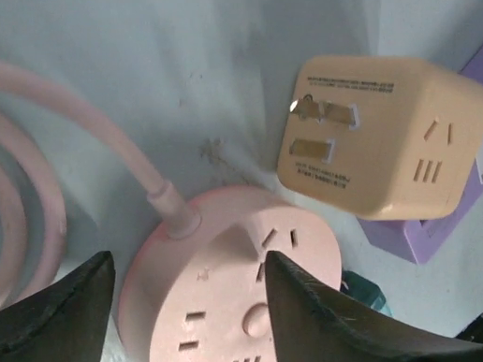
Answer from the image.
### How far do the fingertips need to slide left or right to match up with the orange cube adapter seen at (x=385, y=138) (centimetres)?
Probably 6.8 centimetres to the right.

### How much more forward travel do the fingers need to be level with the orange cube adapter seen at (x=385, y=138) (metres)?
Something like 0.026 metres.

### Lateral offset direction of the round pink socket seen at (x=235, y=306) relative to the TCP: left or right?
right

